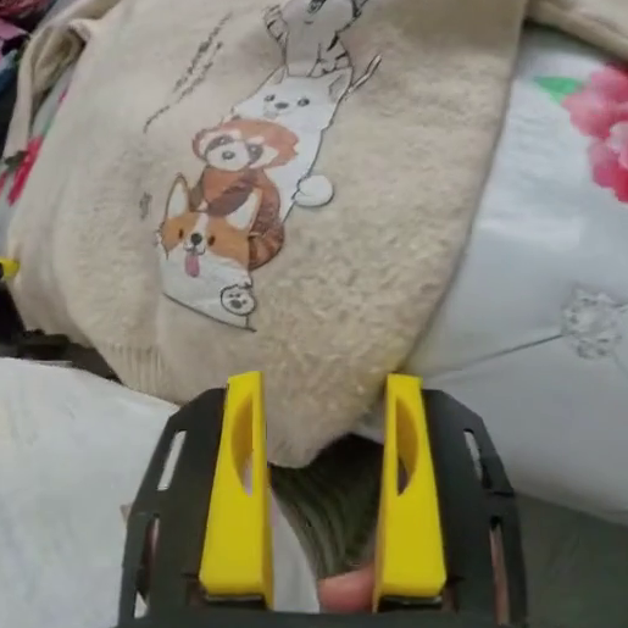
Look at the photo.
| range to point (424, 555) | 55 mm |
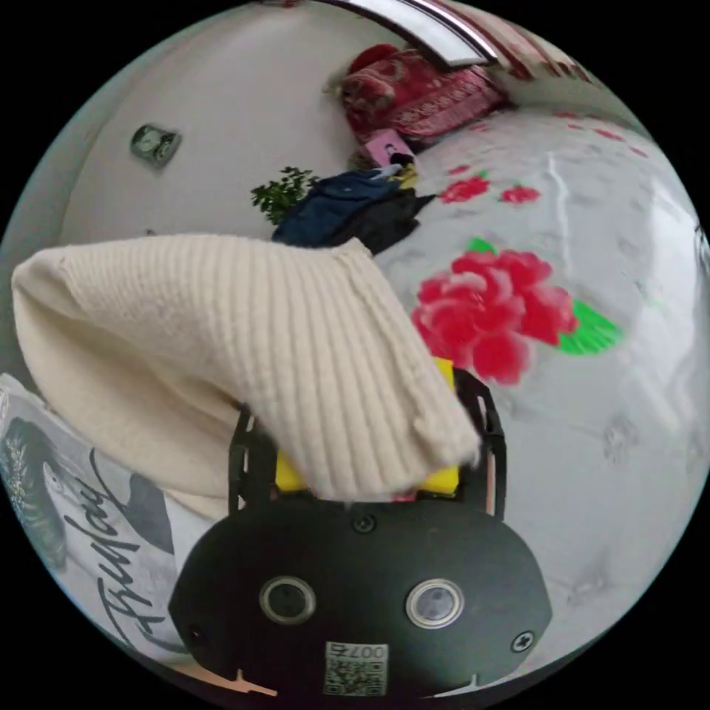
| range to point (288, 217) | 633 mm |
